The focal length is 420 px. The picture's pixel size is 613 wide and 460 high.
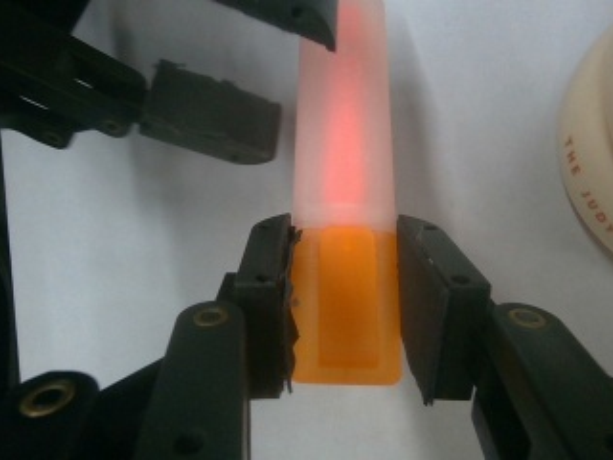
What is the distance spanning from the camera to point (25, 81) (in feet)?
0.352

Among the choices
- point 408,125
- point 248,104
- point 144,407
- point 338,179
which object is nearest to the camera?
point 144,407

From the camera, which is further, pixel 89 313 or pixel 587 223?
pixel 89 313

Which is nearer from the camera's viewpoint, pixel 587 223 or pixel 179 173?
pixel 587 223

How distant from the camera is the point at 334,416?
5.77 inches

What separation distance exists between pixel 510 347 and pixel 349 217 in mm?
37

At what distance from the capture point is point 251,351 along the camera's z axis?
74 millimetres

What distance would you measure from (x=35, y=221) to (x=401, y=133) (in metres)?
0.165

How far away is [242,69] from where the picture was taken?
0.588 ft

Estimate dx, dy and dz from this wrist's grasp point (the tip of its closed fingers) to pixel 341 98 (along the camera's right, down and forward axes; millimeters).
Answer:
(0, -36, -19)

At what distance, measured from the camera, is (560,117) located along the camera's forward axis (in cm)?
13.9

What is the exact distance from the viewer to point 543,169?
14.8 cm

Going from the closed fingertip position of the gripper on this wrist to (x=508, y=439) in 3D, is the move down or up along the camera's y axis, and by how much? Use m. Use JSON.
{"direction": "down", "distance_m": 0.025}

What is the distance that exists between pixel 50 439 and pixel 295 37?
0.555 feet

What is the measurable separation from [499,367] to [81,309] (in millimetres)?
166

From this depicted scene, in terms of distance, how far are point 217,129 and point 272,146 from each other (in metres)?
0.018

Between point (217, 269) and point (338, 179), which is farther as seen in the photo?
point (217, 269)

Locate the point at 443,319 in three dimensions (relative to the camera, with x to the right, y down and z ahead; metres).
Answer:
(0.023, 0.015, 0.069)

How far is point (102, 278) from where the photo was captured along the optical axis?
6.87 inches

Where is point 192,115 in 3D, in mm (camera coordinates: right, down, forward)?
(-33, -33, 121)

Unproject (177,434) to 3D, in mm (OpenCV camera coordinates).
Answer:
(-15, 23, 46)

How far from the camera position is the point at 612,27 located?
0.436ft

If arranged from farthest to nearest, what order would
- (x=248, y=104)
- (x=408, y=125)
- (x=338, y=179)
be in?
(x=408, y=125), (x=248, y=104), (x=338, y=179)

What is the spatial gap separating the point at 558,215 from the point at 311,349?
0.113m

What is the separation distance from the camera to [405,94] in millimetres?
163

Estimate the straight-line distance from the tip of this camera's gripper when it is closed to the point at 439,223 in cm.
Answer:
5.7

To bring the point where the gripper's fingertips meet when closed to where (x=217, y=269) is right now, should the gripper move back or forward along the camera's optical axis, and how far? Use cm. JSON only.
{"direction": "forward", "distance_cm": 5.3}
